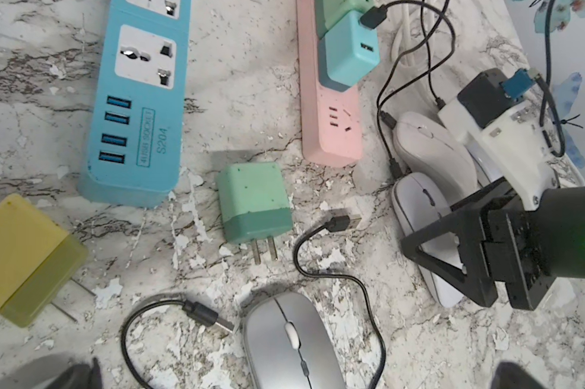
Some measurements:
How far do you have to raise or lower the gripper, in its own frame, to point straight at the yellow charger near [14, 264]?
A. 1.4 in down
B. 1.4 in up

A. 1.4 in down

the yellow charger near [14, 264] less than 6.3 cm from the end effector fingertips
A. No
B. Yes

A. No

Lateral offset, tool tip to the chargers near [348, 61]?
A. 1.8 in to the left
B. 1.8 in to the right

B. 1.8 in to the right

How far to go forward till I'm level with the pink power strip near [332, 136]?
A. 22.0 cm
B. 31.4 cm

A. 22.0 cm

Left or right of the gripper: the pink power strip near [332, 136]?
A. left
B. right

B. right

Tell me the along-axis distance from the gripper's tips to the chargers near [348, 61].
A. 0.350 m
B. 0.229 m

B. 0.229 m

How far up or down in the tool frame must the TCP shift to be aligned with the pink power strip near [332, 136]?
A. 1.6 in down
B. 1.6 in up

A. 1.6 in down

